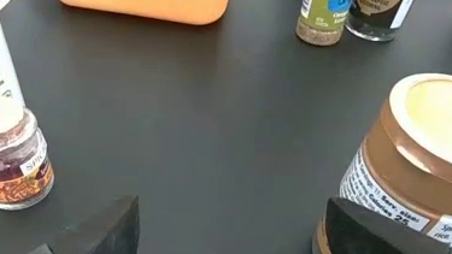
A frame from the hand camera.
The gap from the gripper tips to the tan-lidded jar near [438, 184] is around 8 cm.
